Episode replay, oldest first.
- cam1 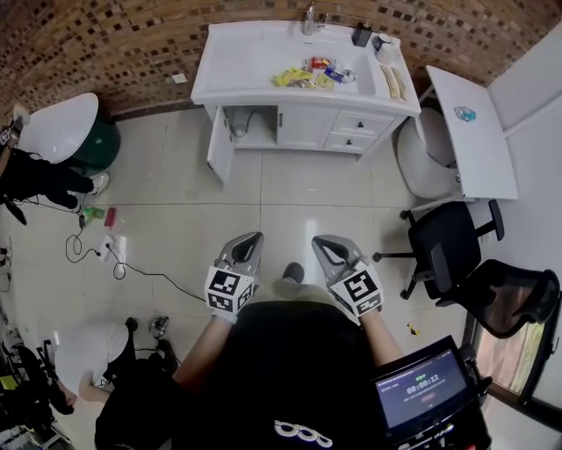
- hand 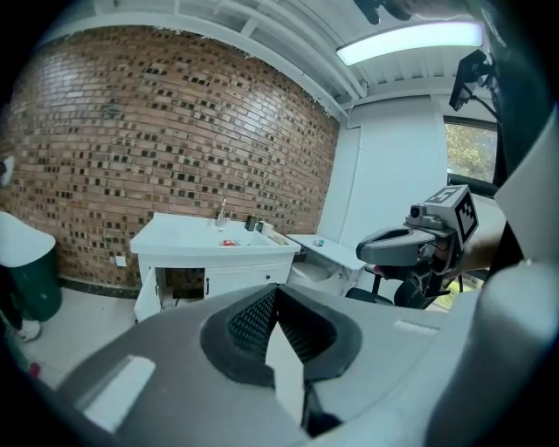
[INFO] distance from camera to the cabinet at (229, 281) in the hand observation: 0.75 meters
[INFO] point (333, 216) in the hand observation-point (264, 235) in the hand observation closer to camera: point (264, 235) in the hand observation
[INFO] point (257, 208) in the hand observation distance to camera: 1.26 meters
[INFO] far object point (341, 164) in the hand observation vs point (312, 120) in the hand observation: point (341, 164) in the hand observation
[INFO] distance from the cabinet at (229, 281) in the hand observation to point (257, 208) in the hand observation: 0.72 meters
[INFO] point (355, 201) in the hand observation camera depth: 1.47 meters
